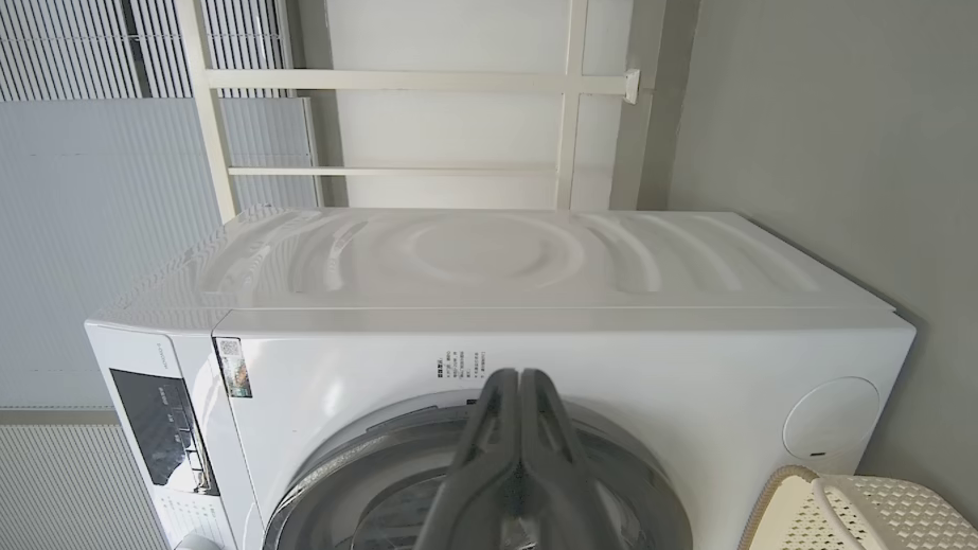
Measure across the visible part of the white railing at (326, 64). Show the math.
Actual size ~ 80.6 cm
Edge pixels: (188, 69), (582, 56)
Size in the image = sqrt((582 - 188)**2 + (69 - 56)**2) = 394 px
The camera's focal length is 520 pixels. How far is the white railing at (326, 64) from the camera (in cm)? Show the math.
Distance from the camera = focal length * actual size / size in the image = 520 * 80.6 / 394 = 106.4 cm
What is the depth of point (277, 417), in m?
0.488
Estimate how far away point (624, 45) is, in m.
1.166
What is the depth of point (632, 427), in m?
0.514
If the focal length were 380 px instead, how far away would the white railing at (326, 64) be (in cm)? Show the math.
Distance from the camera = focal length * actual size / size in the image = 380 * 80.6 / 394 = 77.7 cm
